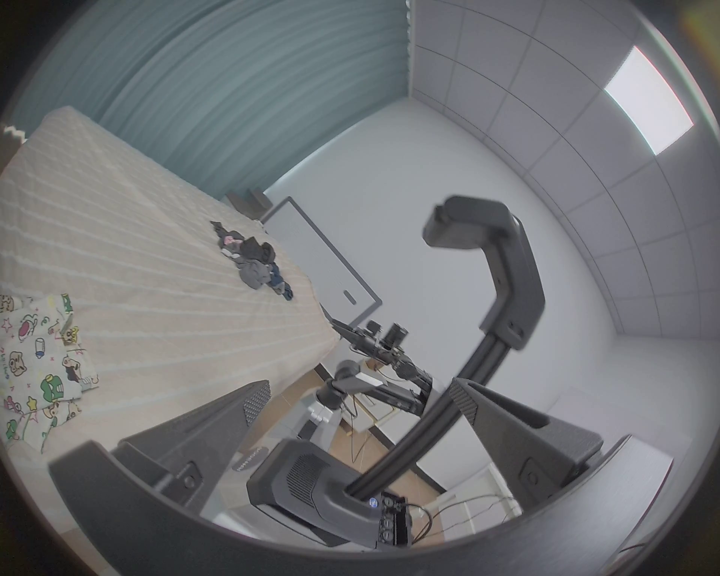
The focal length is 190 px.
Query: Which has the larger distance to the camera, the surface at 239,330 or the surface at 390,154?
Options: the surface at 239,330 | the surface at 390,154
Result: the surface at 390,154
Query: At what distance from the camera does the surface at 462,130 appear?
Options: 9 feet | 6 feet
Result: 6 feet
Query: At what distance from the camera does the surface at 215,202 appear?
Result: 4 feet
Query: depth from camera for the surface at 296,147
Options: 8 feet | 11 feet | 6 feet
Result: 6 feet
Query: Find the distance between the surface at 215,202 and the surface at 466,145.
Options: 4 feet | 2 feet | 8 feet | 18 feet
Result: 8 feet
Query: What is the distance between the camera and the surface at 466,145?
Options: 3 feet | 6 feet
Result: 6 feet
